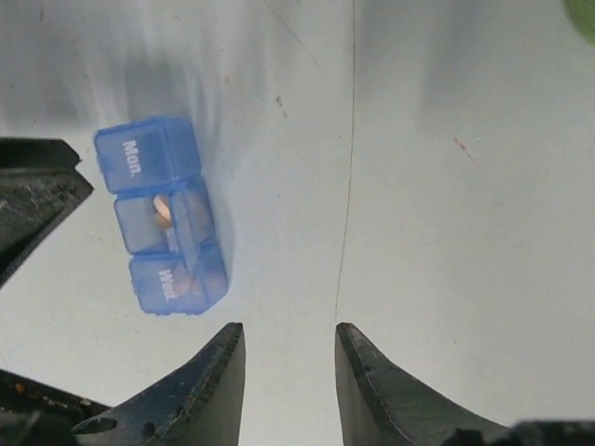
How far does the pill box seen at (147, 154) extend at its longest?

The longest side of the pill box seen at (147, 154) is approximately 85 mm.

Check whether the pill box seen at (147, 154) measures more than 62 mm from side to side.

no

